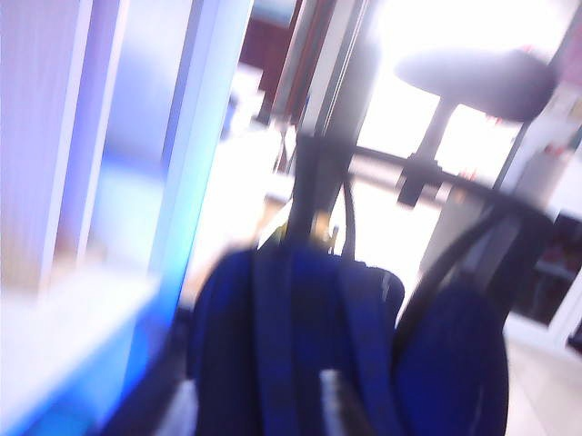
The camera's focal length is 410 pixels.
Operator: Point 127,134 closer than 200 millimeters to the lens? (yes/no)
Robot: No
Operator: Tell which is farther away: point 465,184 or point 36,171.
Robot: point 465,184
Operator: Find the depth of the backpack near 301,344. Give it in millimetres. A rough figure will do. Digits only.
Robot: 599
